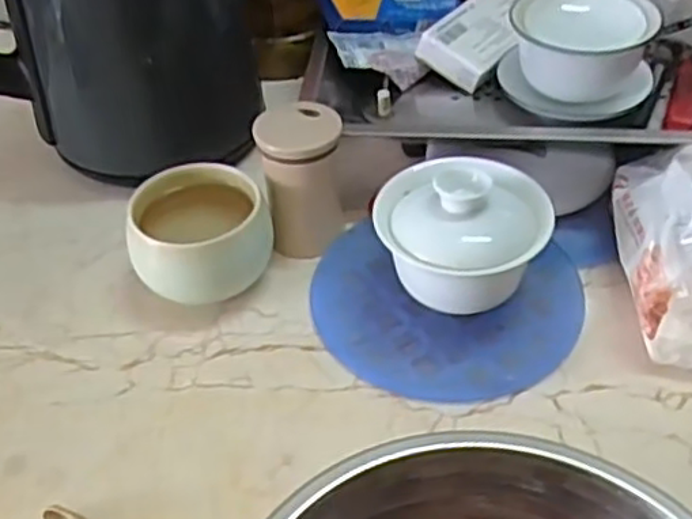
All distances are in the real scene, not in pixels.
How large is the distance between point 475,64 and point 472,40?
23mm

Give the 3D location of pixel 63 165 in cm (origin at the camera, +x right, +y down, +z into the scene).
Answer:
(-20.4, -6.8, 58.2)

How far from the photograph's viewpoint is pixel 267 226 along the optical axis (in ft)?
1.536

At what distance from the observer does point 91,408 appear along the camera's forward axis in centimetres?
42.8

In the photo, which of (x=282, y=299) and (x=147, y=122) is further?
(x=147, y=122)

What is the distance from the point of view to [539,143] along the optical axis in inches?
21.62

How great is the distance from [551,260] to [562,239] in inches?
1.04

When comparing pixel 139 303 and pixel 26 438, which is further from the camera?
pixel 139 303

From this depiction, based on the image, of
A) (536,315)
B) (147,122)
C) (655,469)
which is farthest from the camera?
(147,122)

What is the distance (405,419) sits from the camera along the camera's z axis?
0.418m

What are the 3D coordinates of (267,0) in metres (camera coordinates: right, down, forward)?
(-0.063, -0.208, 0.651)

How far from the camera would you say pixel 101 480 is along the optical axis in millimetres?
394

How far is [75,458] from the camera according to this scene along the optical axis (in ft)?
1.330

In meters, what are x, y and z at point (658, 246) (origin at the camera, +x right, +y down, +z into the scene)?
(0.163, -0.007, 0.430)

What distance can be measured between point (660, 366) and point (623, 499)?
0.137 meters

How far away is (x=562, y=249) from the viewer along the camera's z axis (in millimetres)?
500

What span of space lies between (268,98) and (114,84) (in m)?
0.135

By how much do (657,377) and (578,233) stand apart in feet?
0.367

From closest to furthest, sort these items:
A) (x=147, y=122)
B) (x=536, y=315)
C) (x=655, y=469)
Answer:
(x=655, y=469) < (x=536, y=315) < (x=147, y=122)

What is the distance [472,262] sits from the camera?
1.378 ft

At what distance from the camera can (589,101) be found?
51.7cm

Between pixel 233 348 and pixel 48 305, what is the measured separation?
0.404ft
